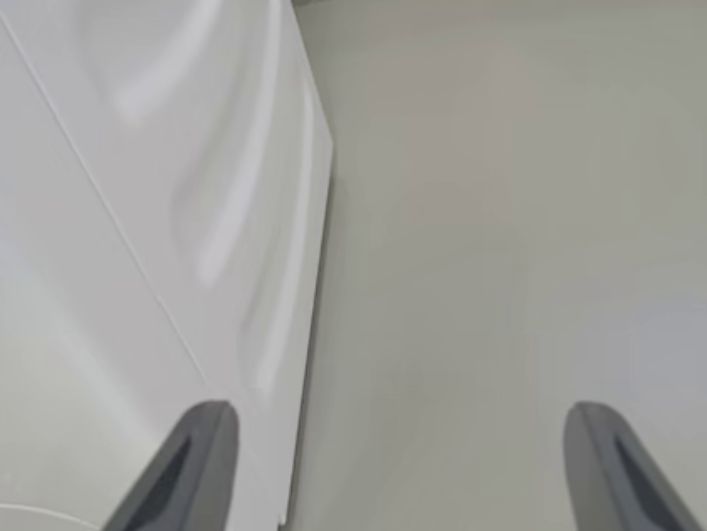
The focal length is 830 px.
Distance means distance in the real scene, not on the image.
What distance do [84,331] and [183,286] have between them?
0.081 metres

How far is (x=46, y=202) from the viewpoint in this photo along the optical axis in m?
0.267

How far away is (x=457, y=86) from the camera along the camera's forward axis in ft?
2.459

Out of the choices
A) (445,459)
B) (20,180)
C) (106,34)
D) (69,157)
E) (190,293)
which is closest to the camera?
(20,180)

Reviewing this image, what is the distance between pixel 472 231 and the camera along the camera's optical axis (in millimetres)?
611

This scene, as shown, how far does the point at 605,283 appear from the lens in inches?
21.37

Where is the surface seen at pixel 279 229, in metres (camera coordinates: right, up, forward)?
(-0.045, 0.022, 0.515)

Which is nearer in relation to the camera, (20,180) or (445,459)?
(20,180)

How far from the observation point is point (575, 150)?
648 millimetres

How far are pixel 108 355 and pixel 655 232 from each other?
0.402 m

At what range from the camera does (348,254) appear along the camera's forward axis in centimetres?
62.3

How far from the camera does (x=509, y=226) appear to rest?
604mm

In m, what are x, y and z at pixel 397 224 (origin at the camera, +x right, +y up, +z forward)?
(0.035, 0.031, 0.636)

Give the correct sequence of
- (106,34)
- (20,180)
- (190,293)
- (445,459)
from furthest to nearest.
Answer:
(445,459) → (190,293) → (106,34) → (20,180)

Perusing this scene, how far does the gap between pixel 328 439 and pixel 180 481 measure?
1.403 feet

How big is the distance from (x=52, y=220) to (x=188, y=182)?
4.58 inches

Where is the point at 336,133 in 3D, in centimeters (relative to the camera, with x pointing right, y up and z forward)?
(-1.3, 11.8, 74.5)

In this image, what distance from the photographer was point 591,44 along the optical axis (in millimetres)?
747

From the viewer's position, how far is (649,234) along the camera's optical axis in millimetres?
564

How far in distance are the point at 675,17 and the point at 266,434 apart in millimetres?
555

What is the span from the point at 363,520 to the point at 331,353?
13.0cm

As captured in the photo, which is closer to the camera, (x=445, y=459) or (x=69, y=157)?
(x=69, y=157)
